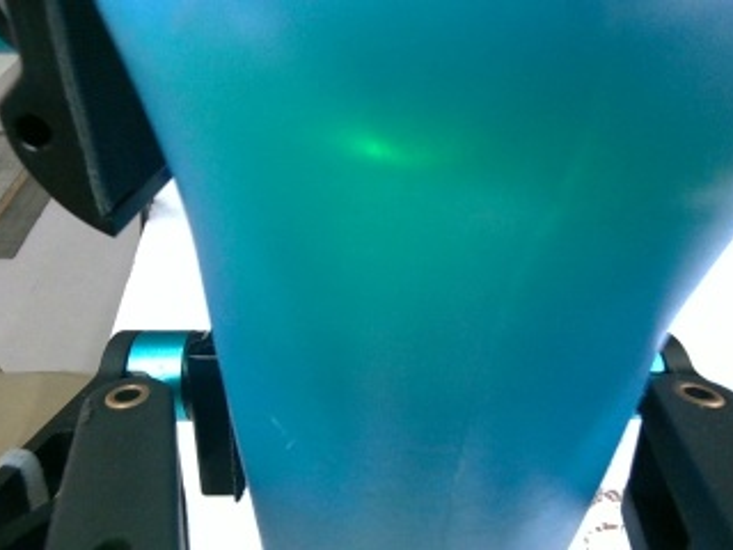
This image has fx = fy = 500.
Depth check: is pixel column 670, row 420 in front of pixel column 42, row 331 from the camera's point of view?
Yes.

